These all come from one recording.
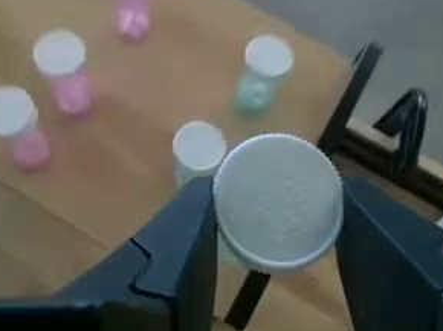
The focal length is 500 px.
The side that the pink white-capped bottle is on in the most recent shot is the left.
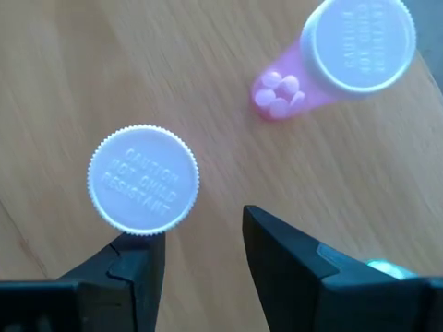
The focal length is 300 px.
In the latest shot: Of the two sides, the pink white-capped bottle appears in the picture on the right.
